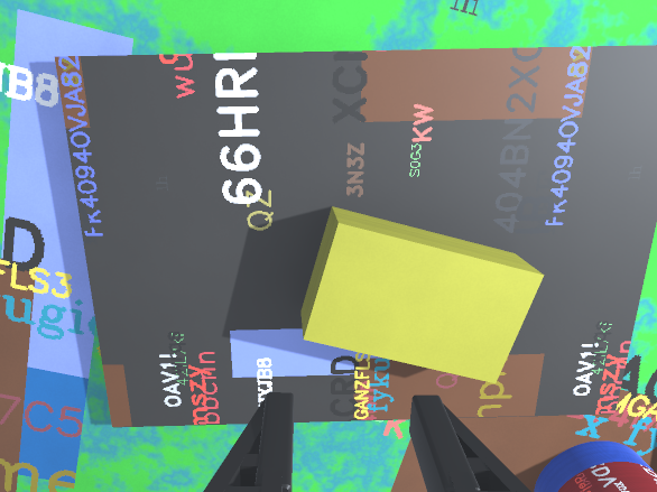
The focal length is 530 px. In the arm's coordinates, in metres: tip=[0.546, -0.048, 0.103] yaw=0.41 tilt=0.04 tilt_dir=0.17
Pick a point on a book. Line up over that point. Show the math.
Book: pixel (381, 139)
Spot straight below the gripper: (326, 292)
Error right in the image ≈ 0.021 m
Error up in the image ≈ 0.052 m
Image right, in the arm's axes = (cos(yaw), sin(yaw)) = (cos(0.41), sin(0.41)) = (0.917, 0.399)
Image up, in the arm's axes = (-sin(yaw), cos(yaw)) = (-0.399, 0.917)
Move = error right × image right + error up × image up = 0.021 × (0.917, 0.399) + 0.052 × (-0.399, 0.917) = (-0.001, 0.056) m
New position = tip + move = (0.546, -0.048) + (-0.001, 0.056) = (0.545, 0.008) m
Distance to move = √((-0.001)² + 0.056²) = 0.056 m
Lined up before moving (within 0.02 m)? 0.056 ≥ 0.02, so no
